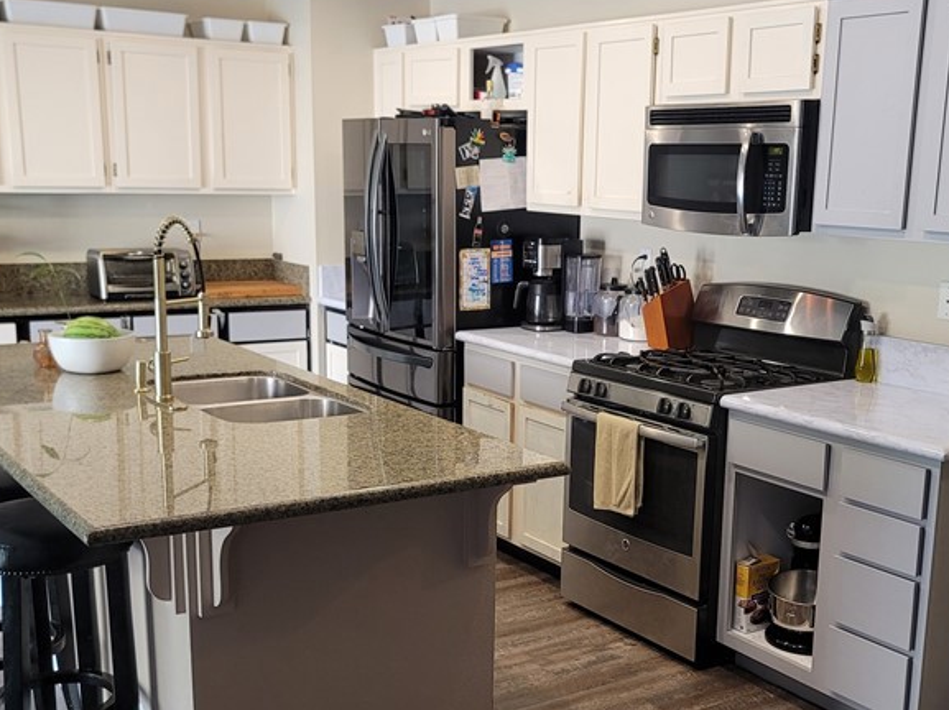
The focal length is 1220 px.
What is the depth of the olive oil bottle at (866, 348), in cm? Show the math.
Edges: (871, 315), (865, 383)
Physical size ~ 22.9 cm
Apparent size = sqrt((871 - 865)**2 + (383 - 315)**2) = 68 px
Distance from the camera = focal length * physical size / apparent size = 1220 * 22.9 / 68 = 410.9 cm
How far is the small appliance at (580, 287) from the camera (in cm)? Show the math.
Edges: (584, 252), (579, 332)
Physical size ~ 34.4 cm
Apparent size = sqrt((584 - 579)**2 + (332 - 252)**2) = 80 px
Distance from the camera = focal length * physical size / apparent size = 1220 * 34.4 / 80 = 524.6 cm
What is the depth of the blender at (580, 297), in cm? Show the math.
Edges: (585, 253), (577, 332)
Physical size ~ 34.4 cm
Apparent size = sqrt((585 - 577)**2 + (332 - 253)**2) = 79 px
Distance from the camera = focal length * physical size / apparent size = 1220 * 34.4 / 79 = 531.2 cm
